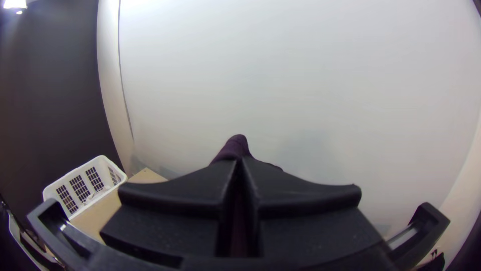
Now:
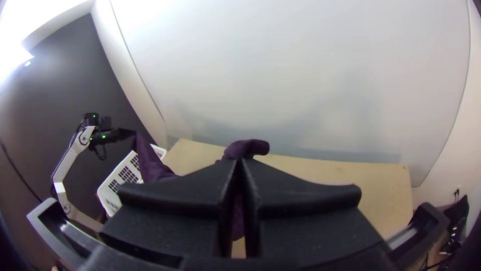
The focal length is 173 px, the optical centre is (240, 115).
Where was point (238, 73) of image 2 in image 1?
[238, 115]
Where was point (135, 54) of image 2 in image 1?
[124, 55]
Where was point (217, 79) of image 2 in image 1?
[208, 114]
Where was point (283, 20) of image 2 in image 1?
[315, 65]
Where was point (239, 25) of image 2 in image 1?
[259, 56]
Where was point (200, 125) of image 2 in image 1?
[172, 159]
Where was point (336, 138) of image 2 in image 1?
hidden
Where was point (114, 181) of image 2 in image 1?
[63, 187]
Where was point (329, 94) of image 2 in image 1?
[340, 162]
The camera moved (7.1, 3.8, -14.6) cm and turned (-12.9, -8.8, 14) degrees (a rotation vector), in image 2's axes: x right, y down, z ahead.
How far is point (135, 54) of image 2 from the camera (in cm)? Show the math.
Same point in image 1: (124, 55)
Lens distortion: too large to triangulate
Depth: about 98.5 cm
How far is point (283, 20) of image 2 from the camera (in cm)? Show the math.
Same point in image 1: (315, 65)
Lens distortion: too large to triangulate
Depth: about 48.8 cm
